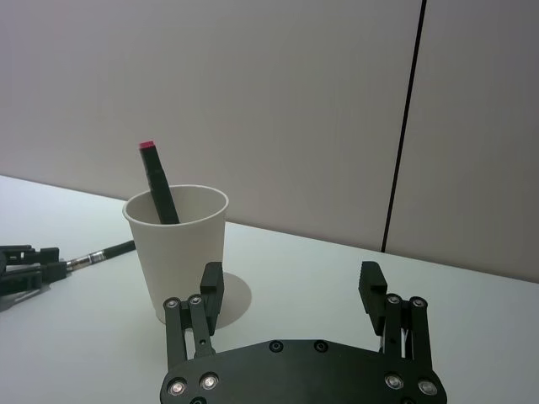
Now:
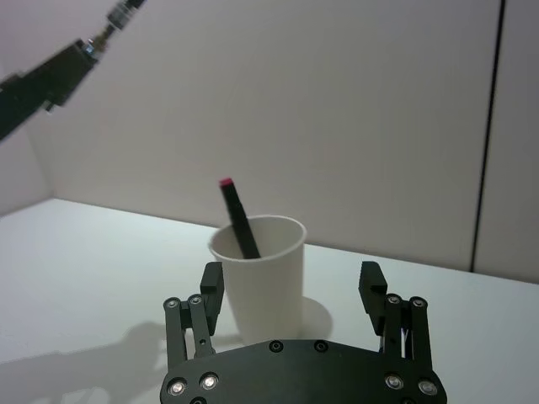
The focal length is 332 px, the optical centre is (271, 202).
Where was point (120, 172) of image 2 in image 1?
[25, 133]
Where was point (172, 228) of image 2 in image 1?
[85, 200]
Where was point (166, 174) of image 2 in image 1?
[81, 140]
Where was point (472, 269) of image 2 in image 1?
[383, 249]
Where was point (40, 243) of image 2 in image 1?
out of view
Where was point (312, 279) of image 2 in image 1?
[234, 254]
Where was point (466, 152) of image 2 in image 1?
[385, 139]
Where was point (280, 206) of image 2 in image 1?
[207, 182]
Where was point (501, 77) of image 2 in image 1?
[419, 70]
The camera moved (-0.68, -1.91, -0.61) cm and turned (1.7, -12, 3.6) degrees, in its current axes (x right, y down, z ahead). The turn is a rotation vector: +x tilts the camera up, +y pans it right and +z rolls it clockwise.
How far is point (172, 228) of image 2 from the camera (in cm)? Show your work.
Match in image 1: (85, 200)
Lens distortion: small
With the camera's turn undone = (85, 200) rotated by (-1.7, 12, -3.6) degrees = (168, 218)
Shift in y = 218 - 228 = -10 px
Pixels from centre = 218 - 202 = 16 px
Depth = (focal length * move down - pixels from centre * move ahead) / shift = (332 * (-1.91) - 16 * (-0.61)) / (-10) = (-634.12 - (-9.76)) / (-10) = -624.36 / (-10) = 62.4 cm
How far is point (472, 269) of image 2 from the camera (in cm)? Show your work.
Match in image 1: (383, 249)
Lens distortion: small
With the camera's turn undone = (383, 249) rotated by (-1.7, 12, -3.6) degrees = (472, 254)
Shift in y = 254 - 269 = -15 px
Pixels from centre = 254 - 202 = 52 px
Depth = (focal length * move down - pixels from centre * move ahead) / shift = (332 * (-1.91) - 52 * (-0.61)) / (-15) = (-634.12 - (-31.72)) / (-15) = -602.4 / (-15) = 40.2 cm
